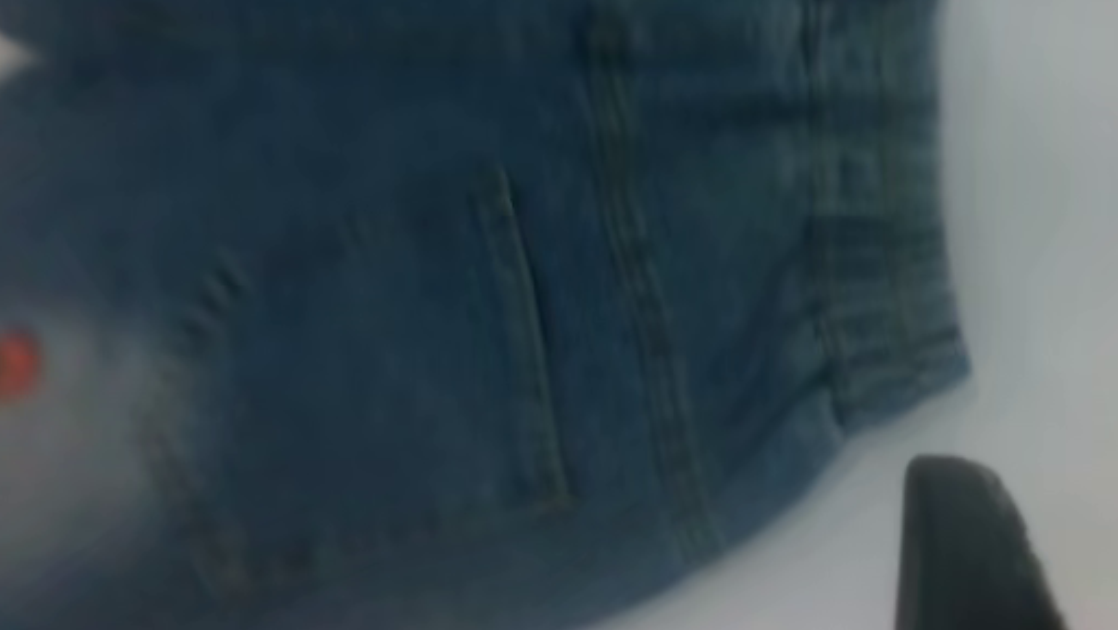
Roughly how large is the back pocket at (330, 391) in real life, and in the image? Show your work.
Actual size ≈ 12.8 cm
Edge pixels: (160, 435), (544, 338)
Size in pixels = √((544 − 160)² + (435 − 338)²) = 396 px
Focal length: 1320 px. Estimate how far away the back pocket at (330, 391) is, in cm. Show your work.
Distance from the camera = focal length × actual size ÷ size in pixels = 1320 × 12.8 ÷ 396 = 42.7 cm
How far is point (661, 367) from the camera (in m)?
0.41
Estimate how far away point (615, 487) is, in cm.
39.7
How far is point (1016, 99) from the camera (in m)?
0.44
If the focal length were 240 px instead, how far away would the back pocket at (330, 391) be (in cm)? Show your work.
Distance from the camera = focal length × actual size ÷ size in pixels = 240 × 12.8 ÷ 396 = 7.8 cm
